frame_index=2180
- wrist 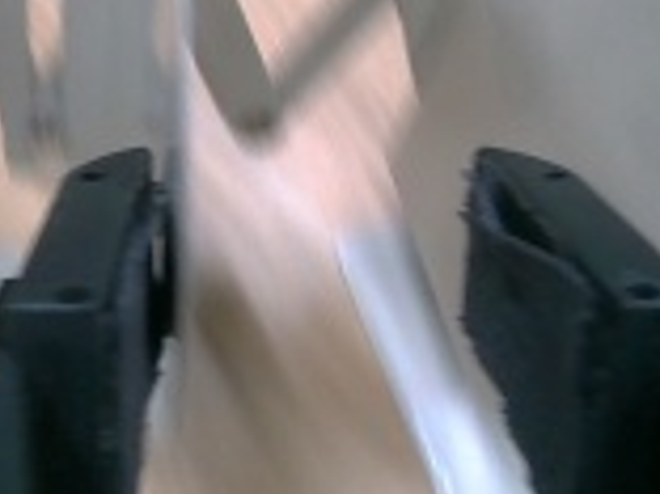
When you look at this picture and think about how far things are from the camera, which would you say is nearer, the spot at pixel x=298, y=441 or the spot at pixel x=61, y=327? spot at pixel x=61, y=327
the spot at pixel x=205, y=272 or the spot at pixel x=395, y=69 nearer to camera spot at pixel x=205, y=272
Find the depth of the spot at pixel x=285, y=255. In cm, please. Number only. 24.9
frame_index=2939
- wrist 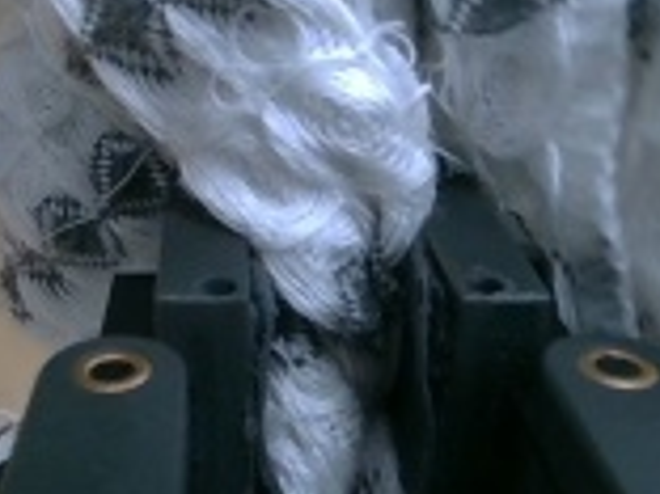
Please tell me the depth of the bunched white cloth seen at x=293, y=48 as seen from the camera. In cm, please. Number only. 7.8
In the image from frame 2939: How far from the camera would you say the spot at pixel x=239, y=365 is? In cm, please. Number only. 7.5
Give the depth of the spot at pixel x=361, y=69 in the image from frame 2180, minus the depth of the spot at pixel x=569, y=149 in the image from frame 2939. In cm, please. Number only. 20.6
